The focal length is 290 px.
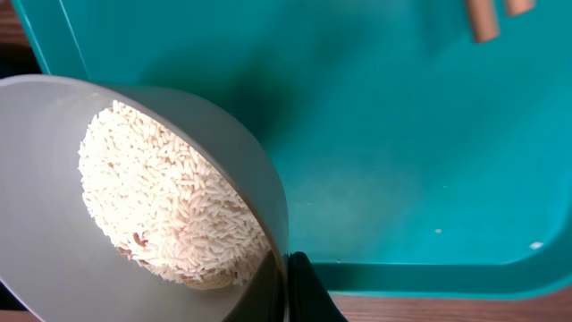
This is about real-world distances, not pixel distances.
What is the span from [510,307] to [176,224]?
22.3 centimetres

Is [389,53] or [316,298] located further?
[389,53]

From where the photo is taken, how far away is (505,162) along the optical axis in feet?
0.508

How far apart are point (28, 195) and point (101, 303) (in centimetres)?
5.5

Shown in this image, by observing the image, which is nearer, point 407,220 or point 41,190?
point 41,190

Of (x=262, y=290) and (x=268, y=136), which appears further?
(x=268, y=136)

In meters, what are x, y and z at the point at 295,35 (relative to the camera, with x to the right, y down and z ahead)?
(0.004, -0.064, 0.146)

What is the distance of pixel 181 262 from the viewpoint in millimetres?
132

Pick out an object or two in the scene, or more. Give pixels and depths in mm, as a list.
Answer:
- small pale bowl (54, 224): 122 mm

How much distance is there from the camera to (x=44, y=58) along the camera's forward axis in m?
0.160

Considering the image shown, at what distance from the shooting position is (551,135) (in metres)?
0.146

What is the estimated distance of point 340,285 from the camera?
0.193 m

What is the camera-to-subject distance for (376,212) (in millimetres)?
180

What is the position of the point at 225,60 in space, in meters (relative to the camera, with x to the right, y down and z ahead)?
(-0.033, -0.055, 0.157)

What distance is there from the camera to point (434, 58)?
0.140m

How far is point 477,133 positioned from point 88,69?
224 millimetres

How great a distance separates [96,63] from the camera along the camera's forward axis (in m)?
0.171

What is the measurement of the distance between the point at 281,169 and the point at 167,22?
10.2cm
